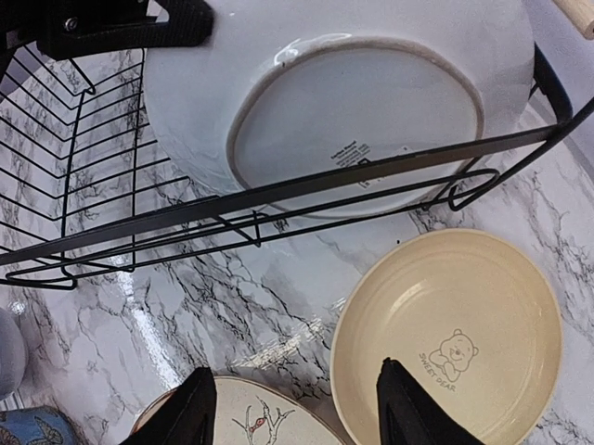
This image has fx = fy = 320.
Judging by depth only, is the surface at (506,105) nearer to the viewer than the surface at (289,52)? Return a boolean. False
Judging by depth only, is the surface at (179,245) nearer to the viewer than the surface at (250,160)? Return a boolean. False
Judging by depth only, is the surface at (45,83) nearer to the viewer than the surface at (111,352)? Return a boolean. False
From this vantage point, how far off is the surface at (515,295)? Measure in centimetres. Approximately 21.9 centimetres.
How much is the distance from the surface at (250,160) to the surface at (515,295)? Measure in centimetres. Around 23.9 centimetres, point to point.
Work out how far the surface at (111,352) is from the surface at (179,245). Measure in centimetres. approx 12.9 centimetres
